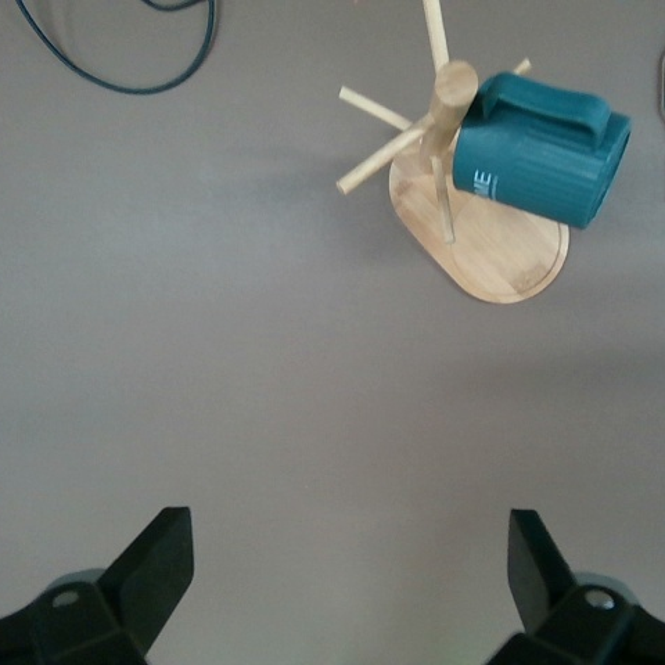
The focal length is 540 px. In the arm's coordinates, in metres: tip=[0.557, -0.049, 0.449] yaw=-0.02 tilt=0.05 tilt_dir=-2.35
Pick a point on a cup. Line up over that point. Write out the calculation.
Cup: at (539, 151)
Spot straight below the gripper: (389, 343)
Offset right in the image ≈ 0.104 m
Offset up in the image ≈ 0.153 m
Image right, in the arm's axes = (cos(yaw), sin(yaw)) = (cos(-0.02), sin(-0.02)) = (1.000, -0.020)
Image up, in the arm's axes = (-sin(yaw), cos(yaw)) = (0.020, 1.000)
Move = offset right × image right + offset up × image up = 0.104 × (1.000, -0.020) + 0.153 × (0.020, 1.000) = (0.107, 0.151) m
Target = tip + move = (0.557, -0.049) + (0.107, 0.151) = (0.664, 0.102) m
Distance to move = √(0.107² + 0.151²) = 0.185 m
Lined up before the move (within 0.02 m)? 0.185 ≥ 0.02, so no
